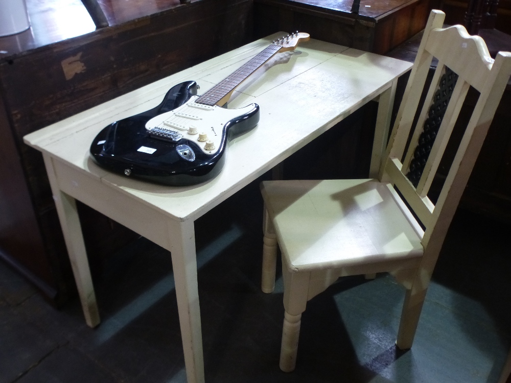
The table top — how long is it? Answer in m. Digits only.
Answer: 1.14
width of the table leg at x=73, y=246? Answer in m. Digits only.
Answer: 0.05
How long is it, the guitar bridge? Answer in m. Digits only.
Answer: 0.09
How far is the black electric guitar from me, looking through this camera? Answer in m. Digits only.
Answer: 1.92
